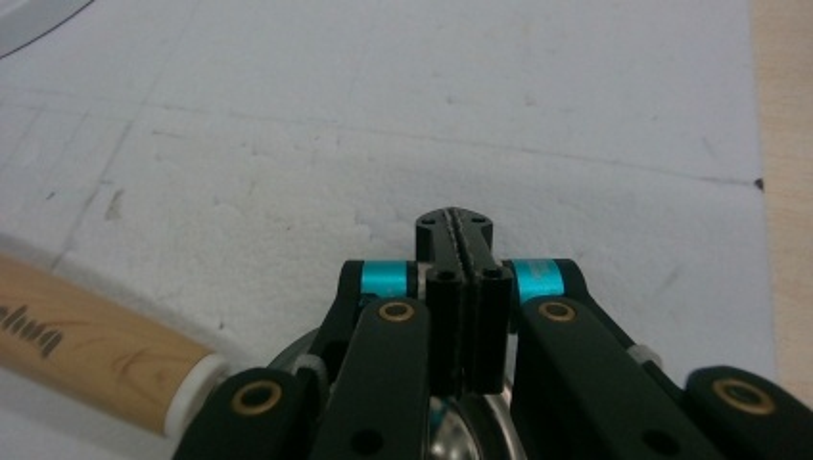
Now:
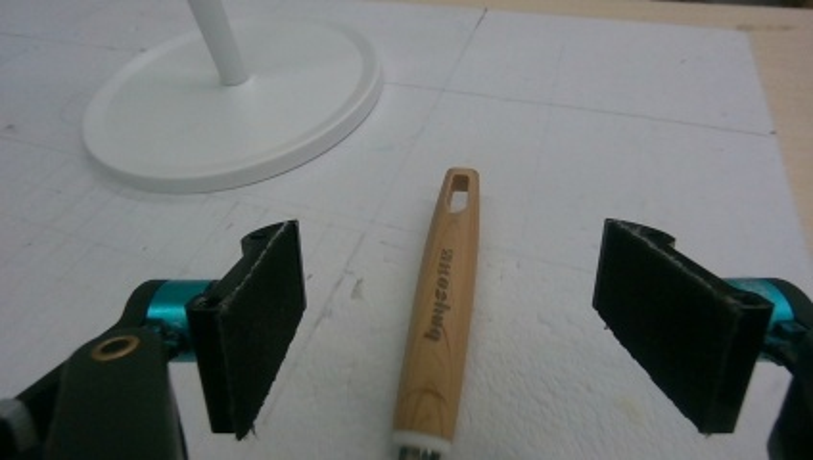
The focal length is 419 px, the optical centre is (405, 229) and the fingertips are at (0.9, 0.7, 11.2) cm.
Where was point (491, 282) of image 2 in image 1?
[298, 172]
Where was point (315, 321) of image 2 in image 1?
[54, 258]
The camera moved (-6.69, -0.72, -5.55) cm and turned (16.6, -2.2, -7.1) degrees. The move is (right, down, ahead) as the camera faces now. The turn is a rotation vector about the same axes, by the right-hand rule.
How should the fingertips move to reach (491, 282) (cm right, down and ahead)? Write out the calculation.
Same point in image 1: (298, 172)
Lens distortion: small
Without the rotation = (298, 172) rotated by (-16.6, 2.2, 7.1) degrees = (315, 282)
Disparity in x = 315 - 491 = -176 px
Pixels from centre = 315 - 405 = -90 px
Depth = (focal length * move right - pixels from centre * move ahead) / disparity = (419 * (-6.69) - (-90) * (-5.55)) / (-176) = (-2803.11 - 499.5) / (-176) = -3302.61 / (-176) = 18.8 cm
Right of the camera = (x - centre x) * depth / focal length = (491 - 405) * 18.8 / 419 = 3.9 cm
Down from the camera = (y - centre y) * depth / focal length = (282 - 229) * 18.8 / 419 = 2.4 cm
Offset = (right, down, depth) - fingertips = (3.9, 2.4, 18.8) - (0.9, 0.7, 11.2) = (3.0, 1.7, 7.6) cm
Between the fingers? no
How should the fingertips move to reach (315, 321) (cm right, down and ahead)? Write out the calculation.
Same point in image 1: (54, 258)
Lens distortion: small
Without the rotation = (54, 258) rotated by (-16.6, 2.2, 7.1) degrees = (56, 338)
Disparity in x = 56 - 315 = -259 px
Pixels from centre = 56 - 405 = -349 px
Depth = (focal length * move right - pixels from centre * move ahead) / disparity = (419 * (-6.69) - (-349) * (-5.55)) / (-259) = (-2803.11 - 1936.95) / (-259) = -4740.06 / (-259) = 18.3 cm
Right of the camera = (x - centre x) * depth / focal length = (315 - 405) * 18.3 / 419 = -3.9 cm
Down from the camera = (y - centre y) * depth / focal length = (321 - 229) * 18.3 / 419 = 4.0 cm
Offset = (right, down, depth) - fingertips = (-3.9, 4.0, 18.3) - (0.9, 0.7, 11.2) = (-4.8, 3.3, 7.1) cm
Between the fingers? no
